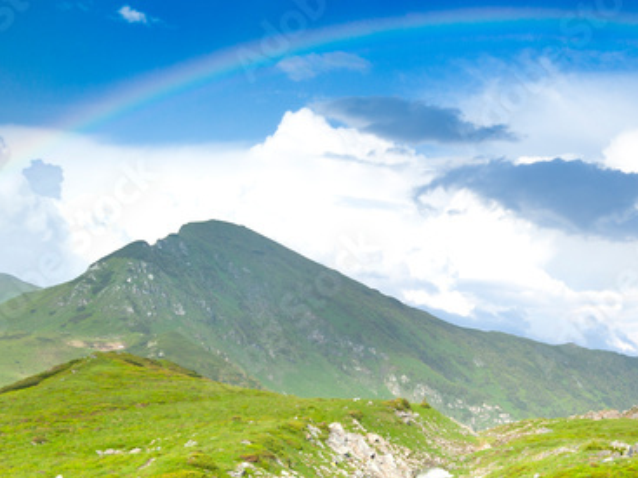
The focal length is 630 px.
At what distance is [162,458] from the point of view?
204ft

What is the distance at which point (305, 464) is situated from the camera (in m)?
67.1

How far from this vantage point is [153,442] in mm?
75035

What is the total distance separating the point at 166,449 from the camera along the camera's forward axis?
6939 centimetres

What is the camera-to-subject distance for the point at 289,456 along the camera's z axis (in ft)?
218

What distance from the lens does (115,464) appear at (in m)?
65.6

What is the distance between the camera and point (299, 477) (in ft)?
207

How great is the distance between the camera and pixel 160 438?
252ft
